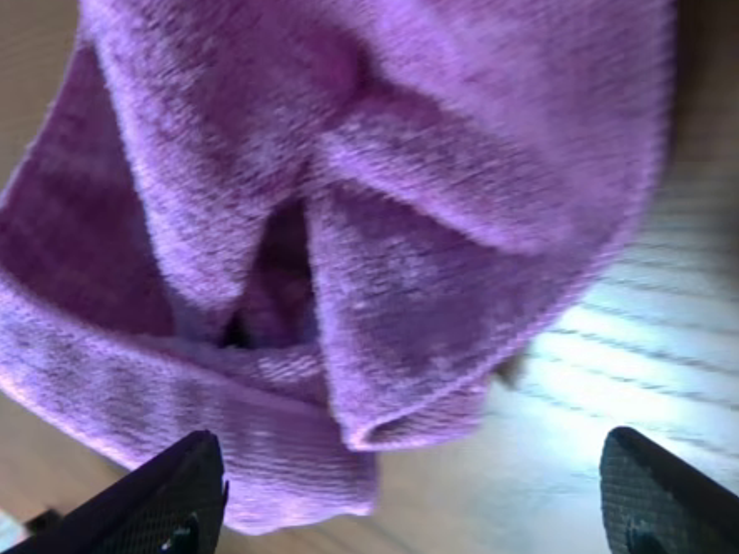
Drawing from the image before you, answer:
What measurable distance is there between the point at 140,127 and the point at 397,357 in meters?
0.076

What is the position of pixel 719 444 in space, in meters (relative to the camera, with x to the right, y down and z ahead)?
(0.082, 0.039, 0.121)

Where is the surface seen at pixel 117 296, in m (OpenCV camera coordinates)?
(-0.077, 0.006, 0.172)

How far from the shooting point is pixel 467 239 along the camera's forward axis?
12.7 cm

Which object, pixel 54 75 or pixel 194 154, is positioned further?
pixel 54 75

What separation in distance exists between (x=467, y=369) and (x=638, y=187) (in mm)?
53

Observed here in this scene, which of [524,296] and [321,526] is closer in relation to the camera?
[524,296]

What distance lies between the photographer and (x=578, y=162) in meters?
0.114

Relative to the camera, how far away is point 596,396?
13.7 cm

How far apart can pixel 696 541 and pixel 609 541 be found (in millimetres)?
30

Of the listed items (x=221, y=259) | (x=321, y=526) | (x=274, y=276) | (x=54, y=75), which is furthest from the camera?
(x=54, y=75)

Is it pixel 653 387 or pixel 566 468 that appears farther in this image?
pixel 566 468

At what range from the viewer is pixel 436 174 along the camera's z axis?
0.416 ft

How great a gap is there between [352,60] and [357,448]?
0.320ft

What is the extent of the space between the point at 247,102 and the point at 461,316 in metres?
0.069

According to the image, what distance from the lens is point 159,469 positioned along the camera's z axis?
0.264 ft

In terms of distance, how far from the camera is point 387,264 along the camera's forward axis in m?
0.132

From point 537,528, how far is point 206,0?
165 millimetres

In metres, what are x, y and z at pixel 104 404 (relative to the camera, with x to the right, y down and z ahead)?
(-0.064, 0.031, 0.136)

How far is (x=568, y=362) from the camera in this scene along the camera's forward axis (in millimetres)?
139

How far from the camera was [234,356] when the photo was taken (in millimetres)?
146

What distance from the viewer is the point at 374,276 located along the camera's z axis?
132 millimetres

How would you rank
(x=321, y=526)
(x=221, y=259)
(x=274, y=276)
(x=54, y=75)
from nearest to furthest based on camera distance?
(x=221, y=259) → (x=274, y=276) → (x=321, y=526) → (x=54, y=75)
